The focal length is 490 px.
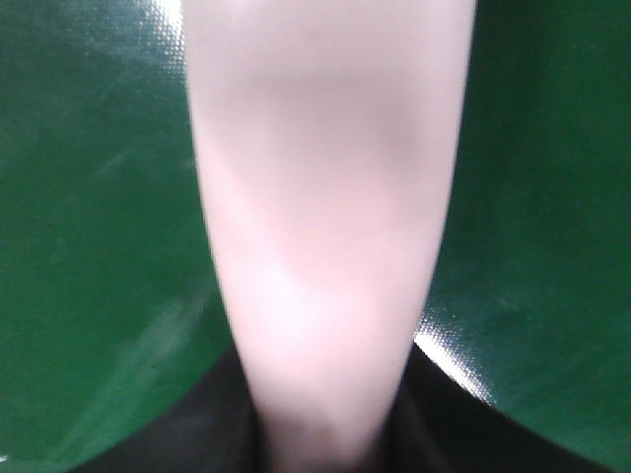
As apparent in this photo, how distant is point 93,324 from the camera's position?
156mm

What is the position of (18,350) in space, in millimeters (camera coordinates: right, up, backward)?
(-100, -43, -164)

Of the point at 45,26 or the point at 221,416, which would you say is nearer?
the point at 221,416

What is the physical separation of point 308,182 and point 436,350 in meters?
0.095

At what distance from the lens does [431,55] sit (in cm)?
7.2

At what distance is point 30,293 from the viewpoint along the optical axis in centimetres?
15.3

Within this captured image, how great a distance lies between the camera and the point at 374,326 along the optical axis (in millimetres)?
80

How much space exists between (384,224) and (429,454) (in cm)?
3.4

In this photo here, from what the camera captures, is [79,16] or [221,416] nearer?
[221,416]

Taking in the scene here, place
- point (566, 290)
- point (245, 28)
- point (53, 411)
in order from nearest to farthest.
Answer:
1. point (245, 28)
2. point (566, 290)
3. point (53, 411)

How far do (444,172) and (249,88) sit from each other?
0.038 meters

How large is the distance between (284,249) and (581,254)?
0.098m

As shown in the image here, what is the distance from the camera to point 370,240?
76mm

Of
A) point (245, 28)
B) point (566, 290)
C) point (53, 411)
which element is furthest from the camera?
point (53, 411)

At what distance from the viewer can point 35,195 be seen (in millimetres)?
139

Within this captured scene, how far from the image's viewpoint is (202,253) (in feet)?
0.468

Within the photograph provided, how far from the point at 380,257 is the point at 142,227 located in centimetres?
8.7

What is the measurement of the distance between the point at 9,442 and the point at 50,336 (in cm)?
6.0

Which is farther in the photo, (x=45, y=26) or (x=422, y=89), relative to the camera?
(x=45, y=26)

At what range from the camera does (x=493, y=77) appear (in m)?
0.118

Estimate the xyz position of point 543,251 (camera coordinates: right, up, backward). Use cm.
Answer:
(6.2, -0.8, -13.6)

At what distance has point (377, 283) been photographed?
7.8cm

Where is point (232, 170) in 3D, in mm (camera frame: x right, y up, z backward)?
(-13, 8, -75)
